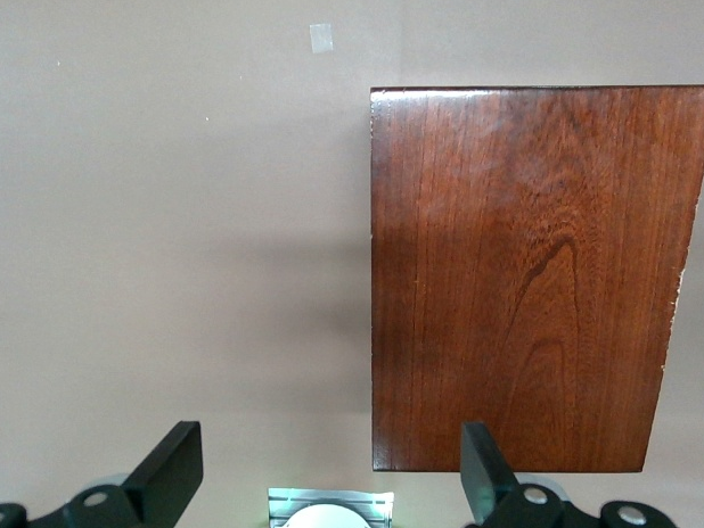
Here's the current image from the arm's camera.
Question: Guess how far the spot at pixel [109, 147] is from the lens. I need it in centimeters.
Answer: 55.1

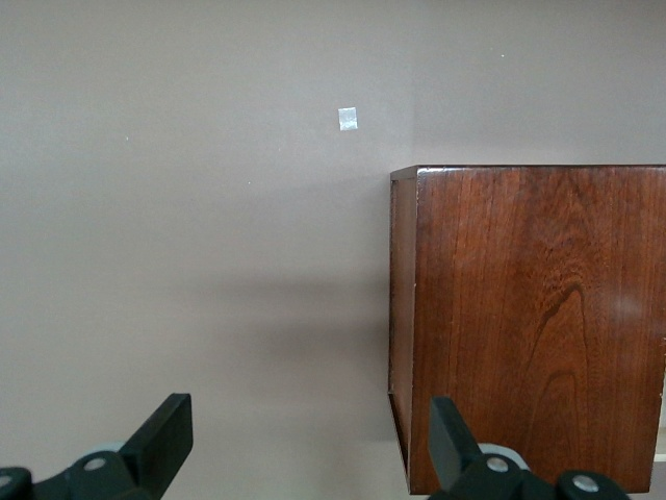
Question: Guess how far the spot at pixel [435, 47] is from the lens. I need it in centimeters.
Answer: 54.9

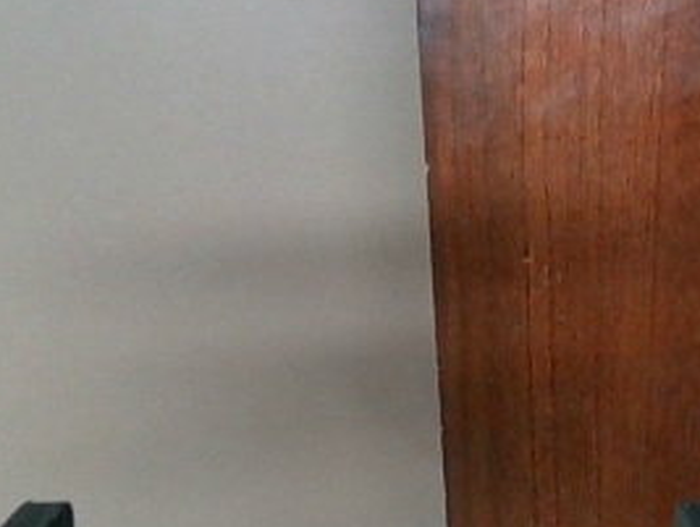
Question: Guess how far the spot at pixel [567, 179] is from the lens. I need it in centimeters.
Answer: 37.7

